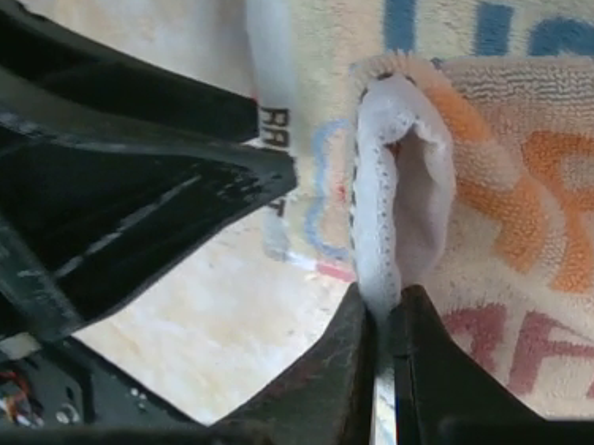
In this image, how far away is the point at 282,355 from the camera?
0.324 m

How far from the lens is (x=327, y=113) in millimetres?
225

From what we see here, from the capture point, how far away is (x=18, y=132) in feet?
0.542

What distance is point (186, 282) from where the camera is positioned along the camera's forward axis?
343mm

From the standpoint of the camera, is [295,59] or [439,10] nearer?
[439,10]

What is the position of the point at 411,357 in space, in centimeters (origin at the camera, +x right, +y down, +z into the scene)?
(1.7, 2.0, 9.9)

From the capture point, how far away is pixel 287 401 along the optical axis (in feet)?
0.277

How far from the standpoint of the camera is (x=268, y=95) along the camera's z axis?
238 millimetres

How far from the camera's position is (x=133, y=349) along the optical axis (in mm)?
404

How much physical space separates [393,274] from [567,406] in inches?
4.07

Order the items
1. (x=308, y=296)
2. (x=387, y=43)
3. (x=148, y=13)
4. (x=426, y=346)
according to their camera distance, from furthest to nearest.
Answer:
(x=308, y=296) → (x=148, y=13) → (x=387, y=43) → (x=426, y=346)

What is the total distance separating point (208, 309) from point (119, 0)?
146mm

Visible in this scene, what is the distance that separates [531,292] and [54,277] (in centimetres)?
12.7

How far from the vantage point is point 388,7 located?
191mm

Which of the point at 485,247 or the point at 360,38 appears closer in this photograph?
the point at 485,247

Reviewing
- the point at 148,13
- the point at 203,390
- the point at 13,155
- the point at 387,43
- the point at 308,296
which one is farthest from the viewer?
the point at 203,390

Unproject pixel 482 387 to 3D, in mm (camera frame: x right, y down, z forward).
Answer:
(24, 21, 86)

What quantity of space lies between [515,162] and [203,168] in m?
0.090

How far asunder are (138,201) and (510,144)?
104 mm

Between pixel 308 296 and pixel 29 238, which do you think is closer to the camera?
pixel 29 238

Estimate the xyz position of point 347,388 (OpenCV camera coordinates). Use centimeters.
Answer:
(0.7, 2.1, 8.8)

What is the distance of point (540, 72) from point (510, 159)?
22mm

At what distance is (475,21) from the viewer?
0.177 m
